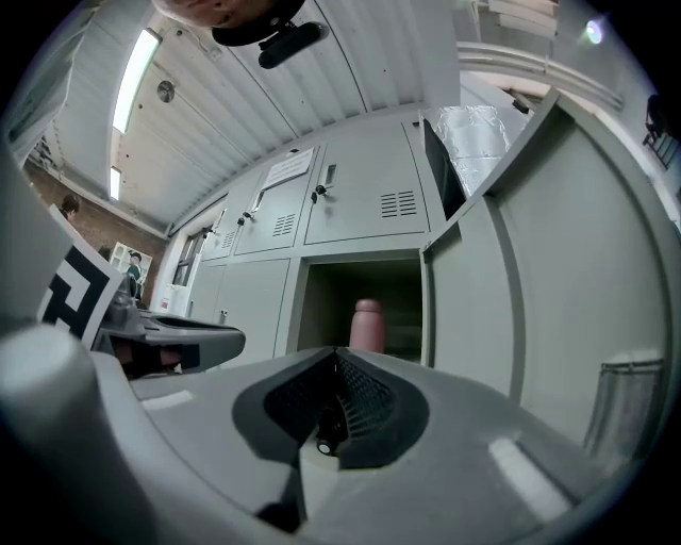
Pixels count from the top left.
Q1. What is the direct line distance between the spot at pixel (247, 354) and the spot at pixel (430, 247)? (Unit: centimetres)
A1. 43.3 centimetres

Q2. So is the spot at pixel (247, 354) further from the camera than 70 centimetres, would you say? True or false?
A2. false

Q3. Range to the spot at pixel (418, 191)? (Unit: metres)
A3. 0.285 metres

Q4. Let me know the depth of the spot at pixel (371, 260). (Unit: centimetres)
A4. 30.2 centimetres

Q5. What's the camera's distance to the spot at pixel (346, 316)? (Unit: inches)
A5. 24.3 inches

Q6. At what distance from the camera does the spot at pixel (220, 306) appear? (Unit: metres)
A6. 0.419 metres

